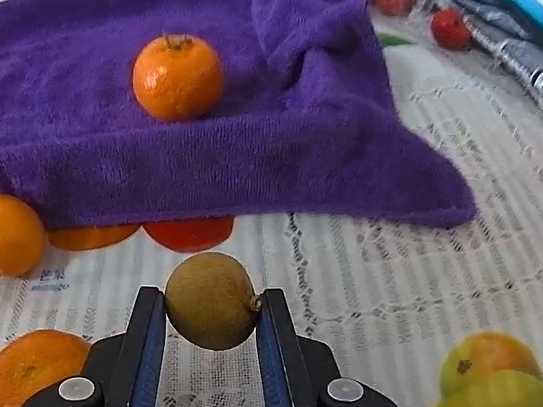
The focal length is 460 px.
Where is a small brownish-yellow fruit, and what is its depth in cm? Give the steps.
Position in the image: (211, 305)
Edges: (184, 261), (240, 343)
Apparent span = sqrt((240 - 184)**2 + (343 - 261)**2) = 99 px
Actual span ~ 2.5 cm
Depth = focal length * actual span / apparent span = 460 * 2.5 / 99 = 11.6 cm
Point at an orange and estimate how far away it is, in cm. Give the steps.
Position in the image: (178, 72)
Edges: (133, 78), (223, 78)
Apparent span = 223 - 133 = 90 px
Actual span ~ 4.3 cm
Depth = focal length * actual span / apparent span = 460 * 4.3 / 90 = 22.0 cm
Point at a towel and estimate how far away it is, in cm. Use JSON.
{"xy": [16, 99], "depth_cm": 27.0}
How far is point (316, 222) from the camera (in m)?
0.181
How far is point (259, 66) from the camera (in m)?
0.254
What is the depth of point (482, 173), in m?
0.186
